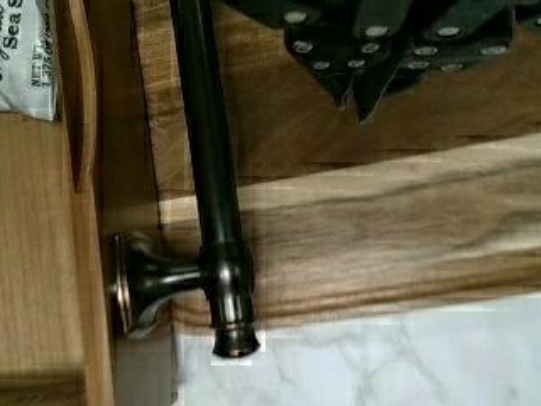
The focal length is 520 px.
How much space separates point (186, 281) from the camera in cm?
26.1

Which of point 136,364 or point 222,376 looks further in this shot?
point 222,376

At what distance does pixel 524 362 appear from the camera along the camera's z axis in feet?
1.036

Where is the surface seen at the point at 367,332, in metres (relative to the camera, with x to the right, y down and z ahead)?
(0.060, 0.080, 0.327)

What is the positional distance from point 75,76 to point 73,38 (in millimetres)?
21

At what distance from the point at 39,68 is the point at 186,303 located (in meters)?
0.164

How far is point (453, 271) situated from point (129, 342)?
0.192 m

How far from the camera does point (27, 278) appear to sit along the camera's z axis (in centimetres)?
32.3

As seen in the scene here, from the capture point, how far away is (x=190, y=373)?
0.336m

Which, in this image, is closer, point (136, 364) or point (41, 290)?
point (136, 364)

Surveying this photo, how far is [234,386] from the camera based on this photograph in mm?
333

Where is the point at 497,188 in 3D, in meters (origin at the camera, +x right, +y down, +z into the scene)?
(0.136, -0.009, 0.319)

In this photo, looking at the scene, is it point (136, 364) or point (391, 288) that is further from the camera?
point (391, 288)

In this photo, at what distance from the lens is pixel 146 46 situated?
345 mm

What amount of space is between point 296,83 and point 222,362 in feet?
0.609

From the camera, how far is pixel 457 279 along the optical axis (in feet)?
1.041

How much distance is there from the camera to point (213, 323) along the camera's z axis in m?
0.261

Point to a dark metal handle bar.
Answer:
(213,170)
